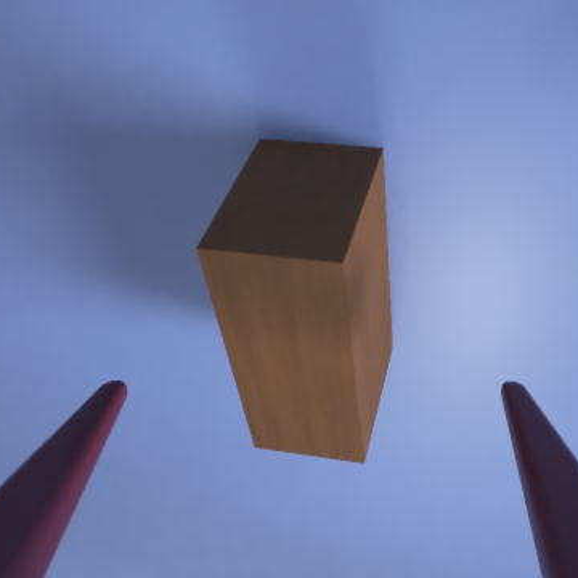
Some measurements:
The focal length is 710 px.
Looking through the camera, the block is about 118 mm away.
The side offset from the fingertips to the point at 156,40 works out to 29 mm to the left.
In the plane at right angles to the fingers, the tool must move to align with the block by 2 mm to the left and 13 mm up.
